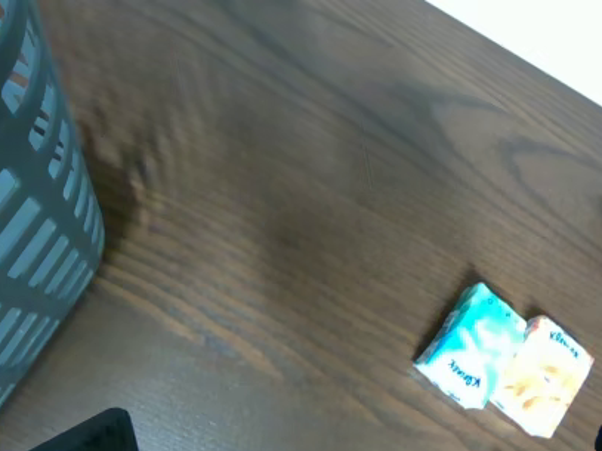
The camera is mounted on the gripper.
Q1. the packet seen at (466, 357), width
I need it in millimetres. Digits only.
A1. 51

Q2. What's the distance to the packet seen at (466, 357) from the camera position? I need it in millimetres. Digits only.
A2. 329

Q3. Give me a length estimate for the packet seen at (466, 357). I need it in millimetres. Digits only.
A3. 78

